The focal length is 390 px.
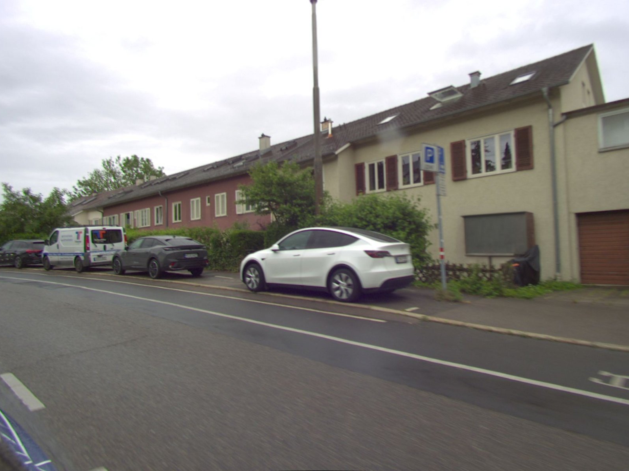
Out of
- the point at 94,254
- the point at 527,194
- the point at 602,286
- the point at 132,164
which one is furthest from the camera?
the point at 132,164

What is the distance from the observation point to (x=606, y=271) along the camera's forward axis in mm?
11893

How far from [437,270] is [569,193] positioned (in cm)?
550

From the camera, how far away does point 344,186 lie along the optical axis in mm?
17653

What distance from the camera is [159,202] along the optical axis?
100 feet

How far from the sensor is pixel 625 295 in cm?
852

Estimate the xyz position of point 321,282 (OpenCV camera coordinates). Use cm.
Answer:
(15, 102, 870)

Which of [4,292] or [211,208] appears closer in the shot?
[4,292]

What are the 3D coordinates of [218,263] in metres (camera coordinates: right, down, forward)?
(-4.10, 1.16, 16.91)

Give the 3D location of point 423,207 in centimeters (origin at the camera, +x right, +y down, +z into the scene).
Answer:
(309, -77, 1105)

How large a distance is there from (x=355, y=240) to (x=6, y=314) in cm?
712

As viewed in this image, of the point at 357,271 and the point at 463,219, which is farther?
the point at 463,219

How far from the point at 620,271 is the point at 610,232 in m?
1.16

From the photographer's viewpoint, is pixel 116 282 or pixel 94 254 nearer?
pixel 116 282

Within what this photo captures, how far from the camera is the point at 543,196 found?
1277 centimetres

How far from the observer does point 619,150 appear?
11.4 meters

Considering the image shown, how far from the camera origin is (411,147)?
16.2m

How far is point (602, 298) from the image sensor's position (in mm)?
8077

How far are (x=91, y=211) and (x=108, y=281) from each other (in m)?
29.5

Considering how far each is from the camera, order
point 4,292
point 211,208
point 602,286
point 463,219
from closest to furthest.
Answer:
point 602,286
point 4,292
point 463,219
point 211,208

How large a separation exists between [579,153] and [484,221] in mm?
3512

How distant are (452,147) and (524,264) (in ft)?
18.4

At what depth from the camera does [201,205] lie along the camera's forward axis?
27.0 metres
